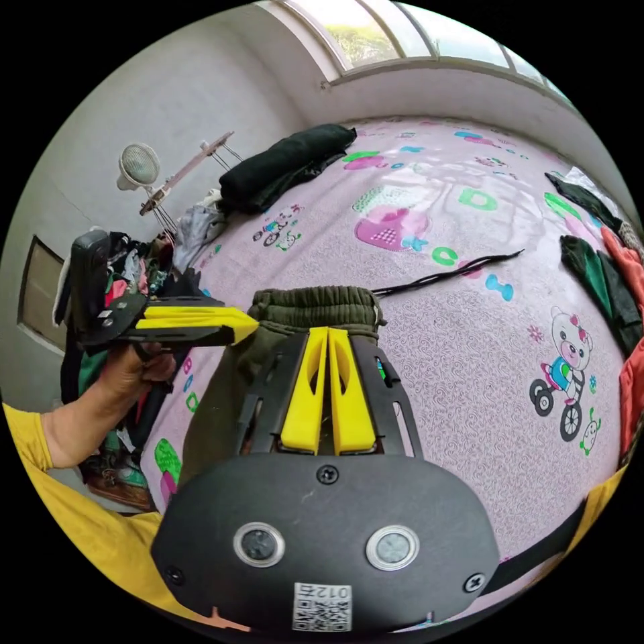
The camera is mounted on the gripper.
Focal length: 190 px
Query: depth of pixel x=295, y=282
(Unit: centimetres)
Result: 40.2
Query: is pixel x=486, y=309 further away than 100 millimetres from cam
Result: Yes.
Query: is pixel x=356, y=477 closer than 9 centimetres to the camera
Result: Yes.
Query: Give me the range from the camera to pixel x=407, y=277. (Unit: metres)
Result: 0.302
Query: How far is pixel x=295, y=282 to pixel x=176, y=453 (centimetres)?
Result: 53.8
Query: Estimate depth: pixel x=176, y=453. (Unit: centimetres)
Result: 32.8
